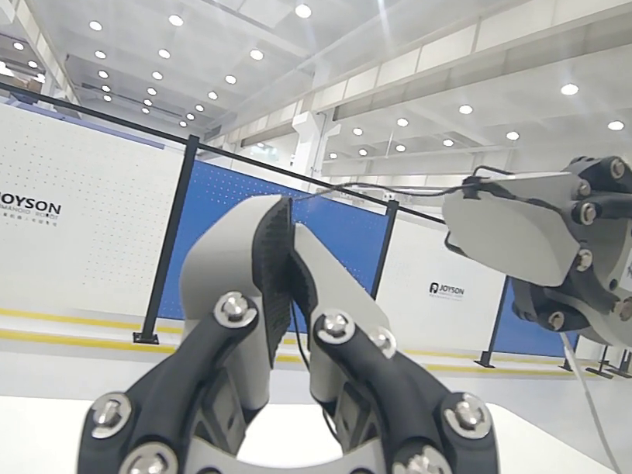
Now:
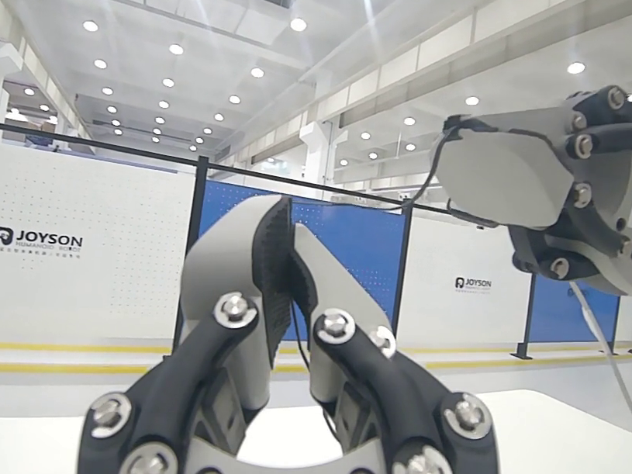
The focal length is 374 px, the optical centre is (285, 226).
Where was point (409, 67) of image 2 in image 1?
[408, 69]
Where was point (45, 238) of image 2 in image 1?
[22, 202]
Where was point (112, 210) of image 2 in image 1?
[96, 181]
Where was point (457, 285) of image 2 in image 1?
[432, 290]
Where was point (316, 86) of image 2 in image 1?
[314, 76]
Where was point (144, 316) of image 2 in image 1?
[119, 292]
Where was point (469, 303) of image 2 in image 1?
[441, 309]
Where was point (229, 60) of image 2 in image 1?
[230, 38]
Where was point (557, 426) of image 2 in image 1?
[515, 439]
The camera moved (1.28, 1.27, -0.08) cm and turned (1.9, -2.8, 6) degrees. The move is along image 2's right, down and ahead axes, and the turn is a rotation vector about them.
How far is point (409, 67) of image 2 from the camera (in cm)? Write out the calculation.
Match in image 1: (408, 69)
Lens distortion: small
Without the rotation = (408, 69) rotated by (-1.9, 2.8, -6) degrees = (410, 68)
Shift in x = 410 − 409 = 1 px, too small to triangulate
Estimated depth ≈ 541.6 cm
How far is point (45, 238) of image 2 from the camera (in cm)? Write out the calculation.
Match in image 1: (22, 202)
Lens distortion: too large to triangulate
Estimated depth ≈ 180.3 cm
